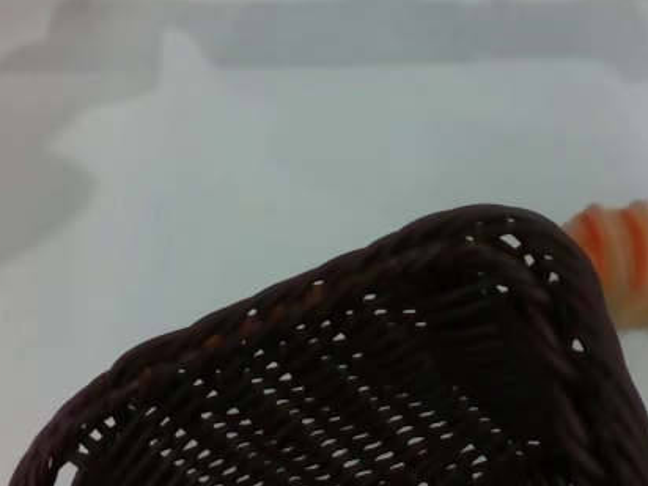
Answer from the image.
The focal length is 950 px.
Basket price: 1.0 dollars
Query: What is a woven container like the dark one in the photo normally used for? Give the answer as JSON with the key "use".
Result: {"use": "holding or carrying items"}
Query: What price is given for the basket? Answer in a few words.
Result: 1.0 dollars
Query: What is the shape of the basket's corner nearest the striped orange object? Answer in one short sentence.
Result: The corner is rounded.
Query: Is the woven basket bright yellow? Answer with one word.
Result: No
Query: How far from the camera would you say pixel x=456, y=38 is (mm)?
Result: Roughly 547 millimetres.
Query: From this vantage point, how far off is the spot near x=203, y=195 (mm)?
Result: Roughly 465 millimetres.
